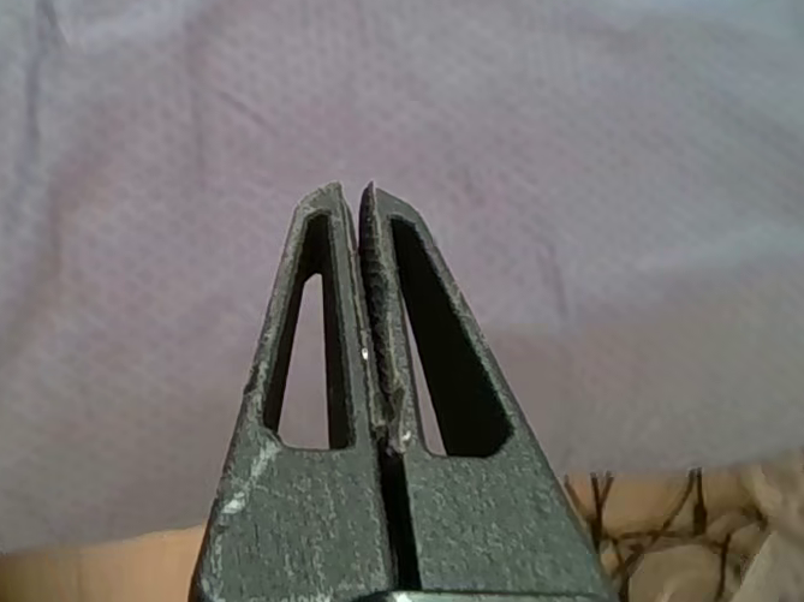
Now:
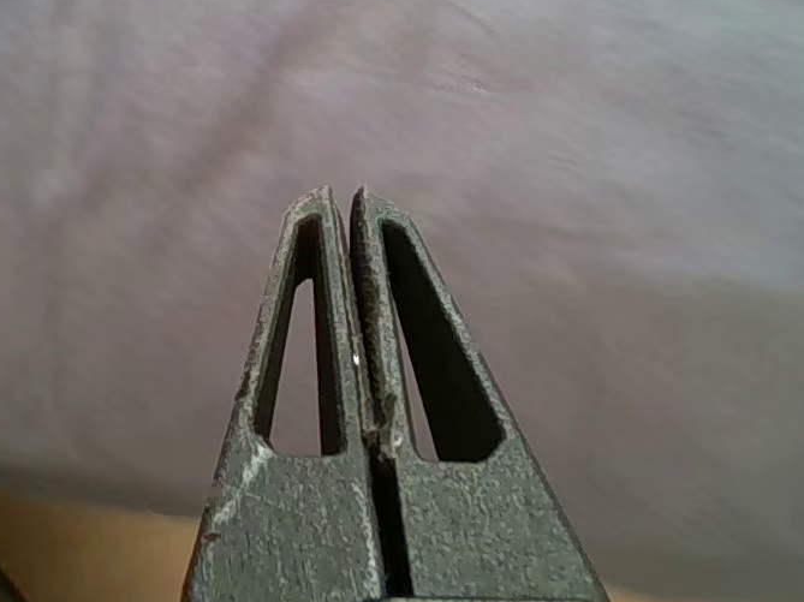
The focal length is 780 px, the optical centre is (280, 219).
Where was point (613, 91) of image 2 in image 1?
[388, 164]
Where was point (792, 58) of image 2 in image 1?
[541, 93]
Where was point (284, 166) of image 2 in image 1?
[94, 318]
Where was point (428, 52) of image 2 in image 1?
[210, 159]
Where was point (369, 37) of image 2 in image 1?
[149, 156]
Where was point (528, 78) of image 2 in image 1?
[309, 167]
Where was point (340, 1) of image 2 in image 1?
[111, 119]
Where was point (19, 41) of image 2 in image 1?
out of view
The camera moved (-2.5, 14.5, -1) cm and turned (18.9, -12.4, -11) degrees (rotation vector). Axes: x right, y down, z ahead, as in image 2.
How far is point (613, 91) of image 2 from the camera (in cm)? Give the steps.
Match in image 1: (388, 164)
Lens distortion: small
With the camera's turn undone = (388, 164) rotated by (-18.9, 12.4, 11) degrees = (560, 472)
Parallax in y = 472 − 91 = 381 px
Pixels from centre = 472 − 219 = 253 px
Depth = (focal length × move down − pixels from centre × move ahead) / parallax = (780 × 14.5 − 253 × (-1)) / 381 = (11310 − (-253)) / 381 = 11563 / 381 = 30.3 cm
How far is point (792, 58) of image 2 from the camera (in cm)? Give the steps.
Match in image 1: (541, 93)
Lens distortion: small
With the camera's turn undone = (541, 93) rotated by (-18.9, 12.4, 11) degrees = (748, 429)
Parallax in y = 429 − 58 = 371 px
Pixels from centre = 429 − 219 = 210 px
Depth = (focal length × move down − pixels from centre × move ahead) / parallax = (780 × 14.5 − 210 × (-1)) / 371 = (11310 − (-210)) / 371 = 11520 / 371 = 31.1 cm
